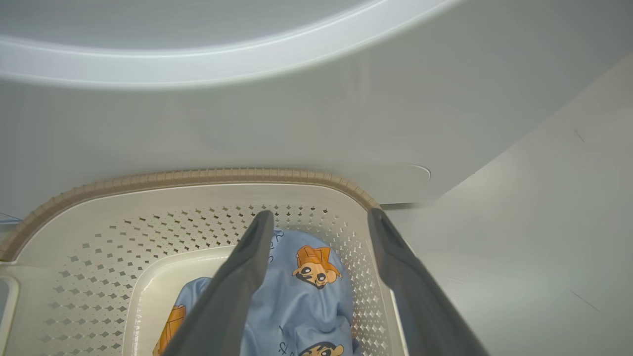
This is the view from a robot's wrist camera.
* **farther one between the spot at pixel column 406, row 229 and the spot at pixel column 128, row 315:** the spot at pixel column 406, row 229
* **depth reading for the spot at pixel column 491, row 289:** 38.2 cm
* **the spot at pixel column 113, row 82 depth (from camera):** 14.8 cm
* **estimated depth of the spot at pixel column 187, row 261:** 26.6 cm
* **range to the spot at pixel column 145, row 294:** 25.0 cm
